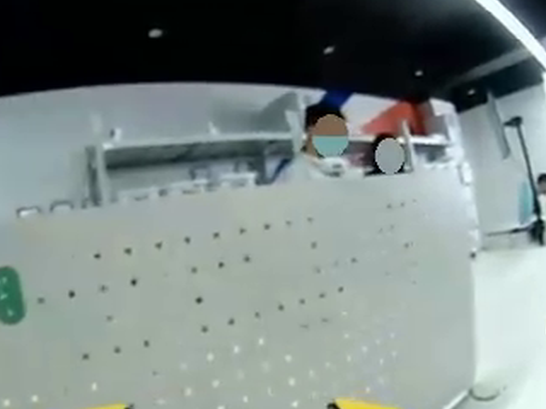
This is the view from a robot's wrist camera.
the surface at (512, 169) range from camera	425.9cm
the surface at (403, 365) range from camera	41.0cm
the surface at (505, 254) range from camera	156.9cm
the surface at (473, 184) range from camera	475.8cm
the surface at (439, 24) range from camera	312.9cm
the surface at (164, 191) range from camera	216.1cm
